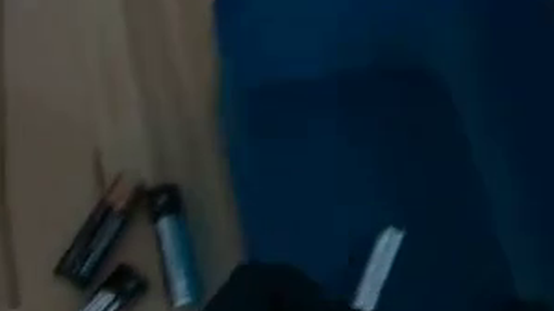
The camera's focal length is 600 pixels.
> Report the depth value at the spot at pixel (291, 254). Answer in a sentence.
Seen from the camera, the spot at pixel (291, 254) lies at a depth of 24.2cm.
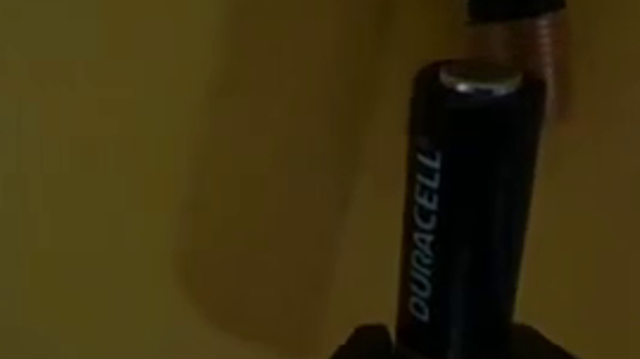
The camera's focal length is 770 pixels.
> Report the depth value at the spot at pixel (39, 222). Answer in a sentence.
Seen from the camera, the spot at pixel (39, 222) lies at a depth of 13.8cm.
